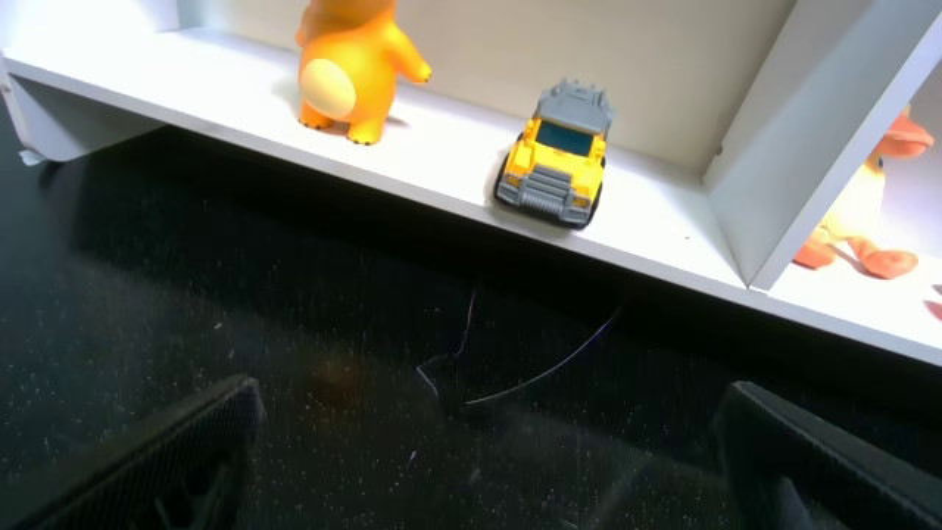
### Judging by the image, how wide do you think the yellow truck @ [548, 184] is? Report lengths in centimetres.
My estimate is 5 cm.

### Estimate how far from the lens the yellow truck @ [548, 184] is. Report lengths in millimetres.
The yellow truck @ [548, 184] sits about 266 mm away.

